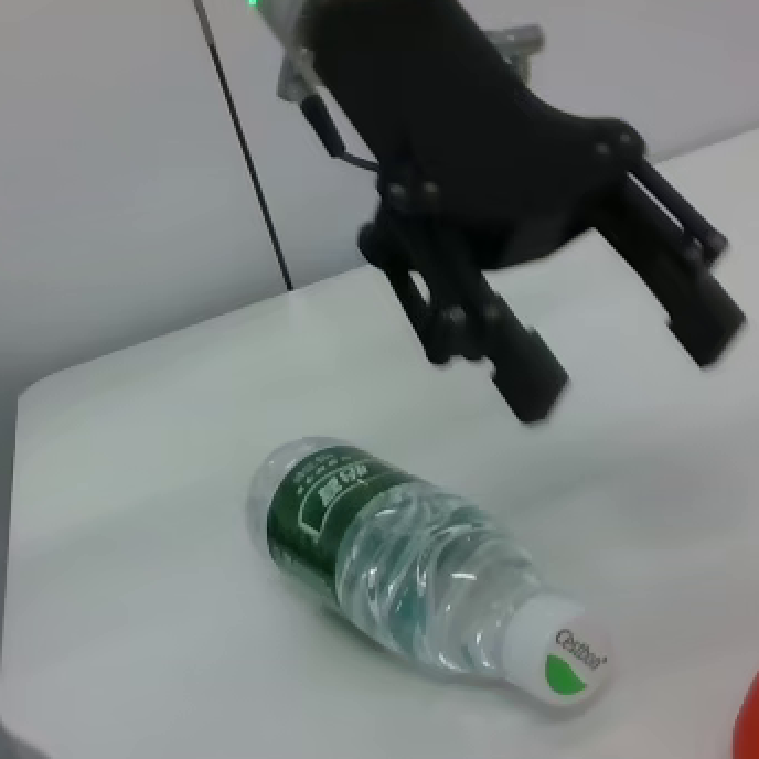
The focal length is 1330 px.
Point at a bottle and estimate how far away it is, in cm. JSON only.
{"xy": [424, 574], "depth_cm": 44.5}
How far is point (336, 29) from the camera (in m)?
0.44
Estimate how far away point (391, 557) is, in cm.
45.8
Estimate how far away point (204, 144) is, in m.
0.86
